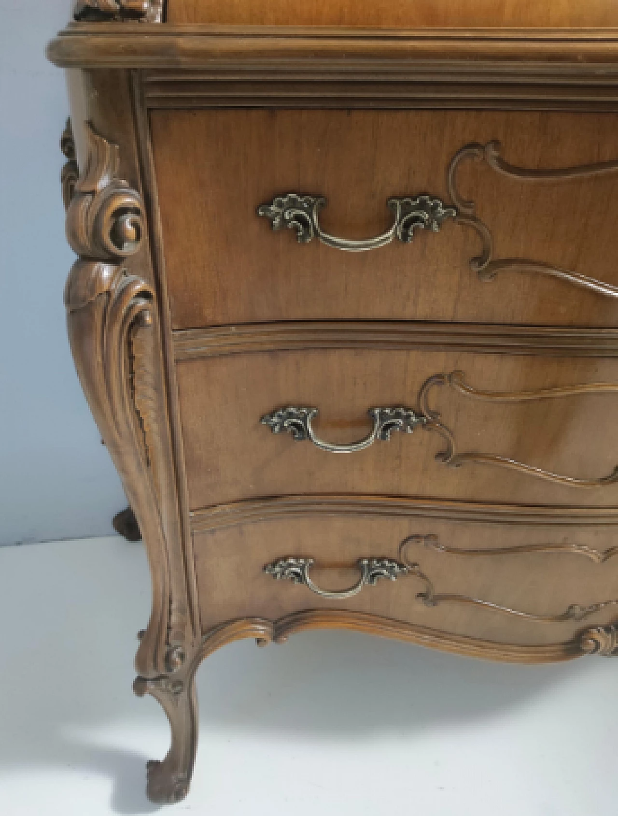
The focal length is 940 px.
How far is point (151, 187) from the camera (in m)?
0.73
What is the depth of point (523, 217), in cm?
75.2
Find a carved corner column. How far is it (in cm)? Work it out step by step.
Position in the image: (131, 422)
Edge pixels: (86, 124), (184, 790)
Apparent span = √((184 − 86)² + (790 − 124)²) = 673 px
Actual span ≈ 55.5 cm
Distance = focal length × actual span ÷ apparent span = 940 × 55.5 ÷ 673 = 77.5 cm
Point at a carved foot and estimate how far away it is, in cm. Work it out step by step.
Position in the image: (182, 732)
Edge pixels: (172, 804), (174, 675)
Apparent span = √((174 − 172)² + (804 − 675)²) = 129 px
Actual span ≈ 14.3 cm
Distance = focal length × actual span ÷ apparent span = 940 × 14.3 ÷ 129 = 104.2 cm
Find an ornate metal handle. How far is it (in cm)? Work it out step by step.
Position in the image: (310, 225)
Edge pixels: (258, 214), (455, 217)
Apparent span = √((455 − 258)² + (217 − 214)²) = 197 px
Actual span ≈ 15.7 cm
Distance = focal length × actual span ÷ apparent span = 940 × 15.7 ÷ 197 = 74.9 cm
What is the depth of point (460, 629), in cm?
100.2
